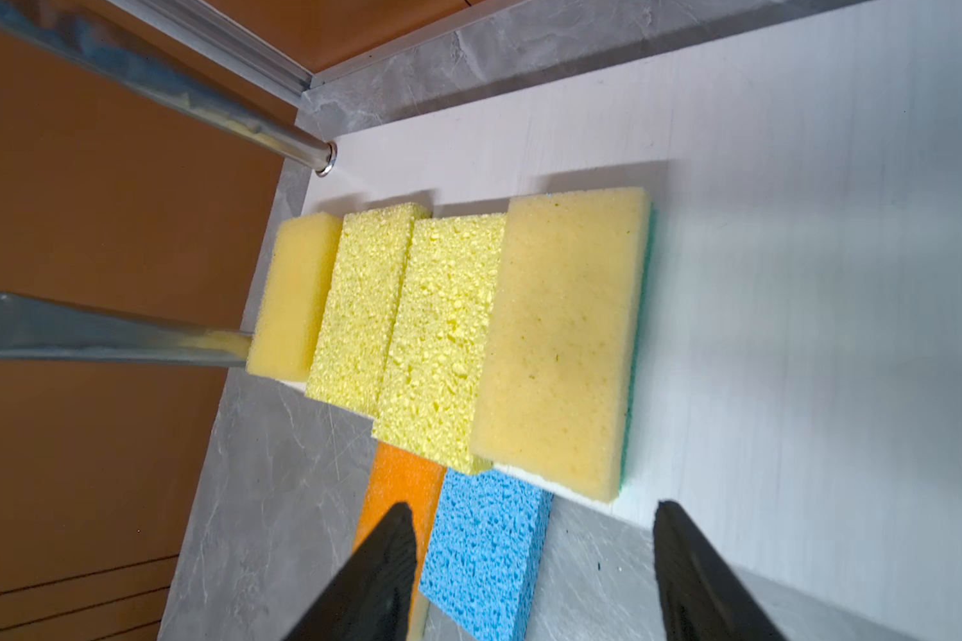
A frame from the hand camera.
If the robot clears objects from left to right in the image, which does it pick first, the thick yellow sponge seen at 554,391 or the orange sponge seen at 403,479?
The orange sponge.

Would it be accurate to say the orange sponge seen at 403,479 is farther from the camera than the thick yellow sponge seen at 554,391?
Yes.

If this photo were printed on thin paper and viewed through the back against a light, would the orange sponge seen at 403,479 appear to the right or left of the thick yellow sponge seen at 554,391?
Right.

If you crop this photo a little at a time from the bottom edge, which of the pale yellow sponge seen at 434,364 or the orange sponge seen at 403,479 gets cut off first?
The orange sponge.

